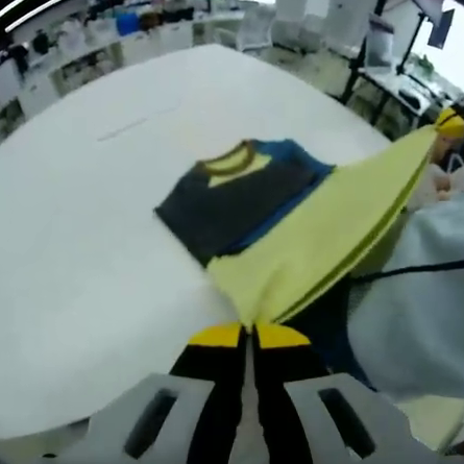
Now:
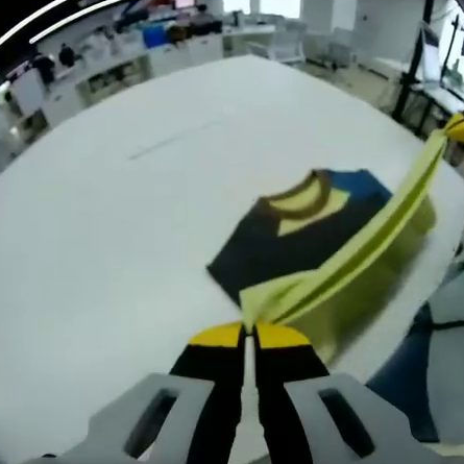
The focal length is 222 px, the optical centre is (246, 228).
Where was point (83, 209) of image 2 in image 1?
[65, 179]
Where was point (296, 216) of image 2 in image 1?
[225, 173]
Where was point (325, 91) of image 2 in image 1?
[274, 76]
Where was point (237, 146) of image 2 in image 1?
[186, 125]
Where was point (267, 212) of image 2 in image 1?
[202, 170]
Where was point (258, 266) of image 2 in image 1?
[191, 208]
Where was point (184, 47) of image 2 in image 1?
[155, 34]
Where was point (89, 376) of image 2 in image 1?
[67, 303]
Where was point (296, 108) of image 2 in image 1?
[242, 92]
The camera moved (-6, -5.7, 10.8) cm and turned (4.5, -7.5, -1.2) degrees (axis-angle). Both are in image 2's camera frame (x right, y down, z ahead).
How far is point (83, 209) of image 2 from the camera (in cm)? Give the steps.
Match in image 1: (65, 179)
Lens distortion: too large to triangulate
Depth by eye ≈ 35.4 cm
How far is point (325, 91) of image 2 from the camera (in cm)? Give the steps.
Match in image 1: (274, 76)
Lens distortion: too large to triangulate
Depth by eye ≈ 62.6 cm
